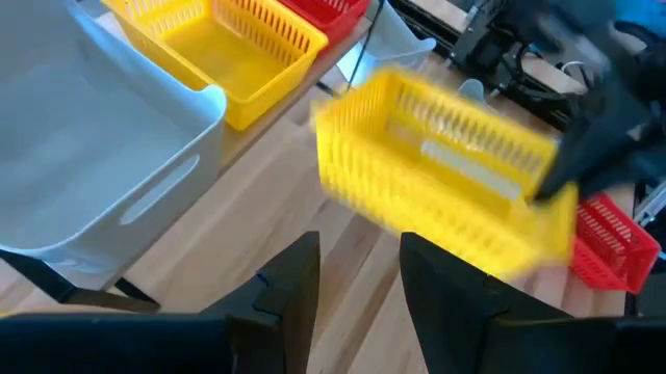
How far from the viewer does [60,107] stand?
0.267 m

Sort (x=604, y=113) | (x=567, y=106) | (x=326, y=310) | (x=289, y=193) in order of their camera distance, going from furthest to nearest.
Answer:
(x=567, y=106) > (x=289, y=193) > (x=326, y=310) > (x=604, y=113)

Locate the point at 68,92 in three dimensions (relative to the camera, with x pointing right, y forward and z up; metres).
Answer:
(-0.220, 0.274, 0.080)

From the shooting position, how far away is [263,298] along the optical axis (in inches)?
2.49

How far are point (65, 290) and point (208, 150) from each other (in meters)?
0.114

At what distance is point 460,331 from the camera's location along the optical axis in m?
0.068

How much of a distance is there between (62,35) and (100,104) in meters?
0.065

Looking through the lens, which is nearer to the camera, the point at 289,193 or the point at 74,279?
the point at 74,279

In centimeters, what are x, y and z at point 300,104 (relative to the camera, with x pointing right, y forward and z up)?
(-5.5, 52.5, 13.4)

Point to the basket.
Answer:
(447, 177)

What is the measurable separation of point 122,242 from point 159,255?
0.187 m

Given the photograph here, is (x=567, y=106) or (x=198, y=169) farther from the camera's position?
(x=567, y=106)

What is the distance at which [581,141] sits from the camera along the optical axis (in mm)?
222

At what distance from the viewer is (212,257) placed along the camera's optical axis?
1.274 feet

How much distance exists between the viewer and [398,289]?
1.389 feet

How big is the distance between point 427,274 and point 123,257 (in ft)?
0.713

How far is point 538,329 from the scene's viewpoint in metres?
0.047

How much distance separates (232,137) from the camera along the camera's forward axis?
296 mm
